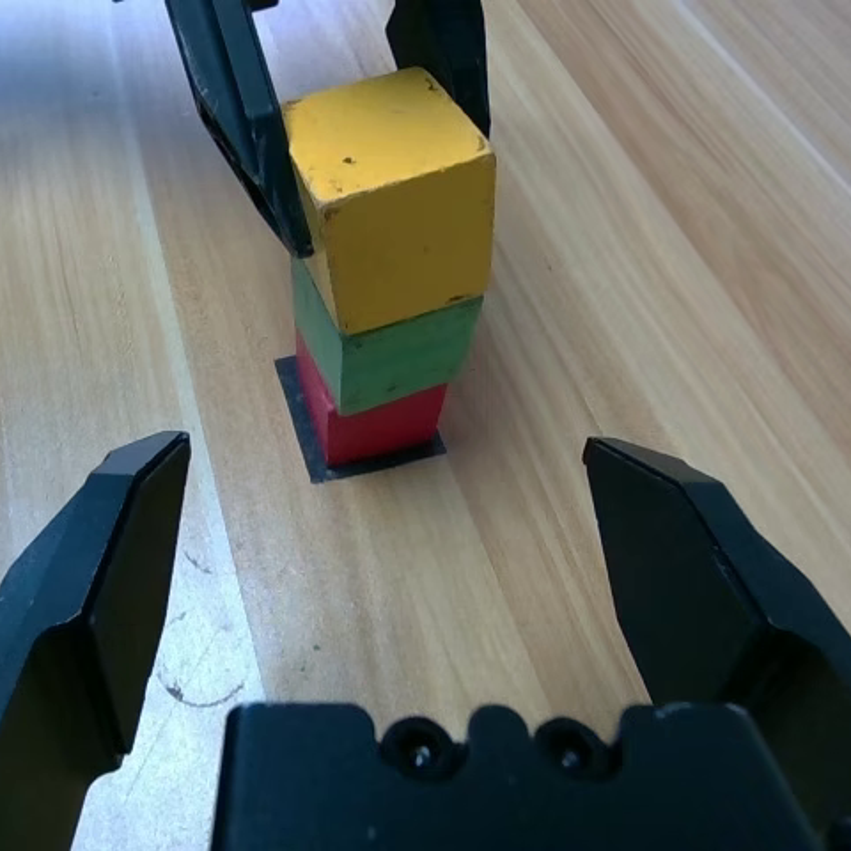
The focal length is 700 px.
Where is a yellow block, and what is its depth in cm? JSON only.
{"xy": [396, 169], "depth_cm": 14.0}
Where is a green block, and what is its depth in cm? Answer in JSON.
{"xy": [376, 367], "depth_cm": 19.0}
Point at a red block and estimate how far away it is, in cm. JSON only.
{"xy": [403, 424], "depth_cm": 23.1}
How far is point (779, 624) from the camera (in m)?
0.078
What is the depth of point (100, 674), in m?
0.084
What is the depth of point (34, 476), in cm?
24.1
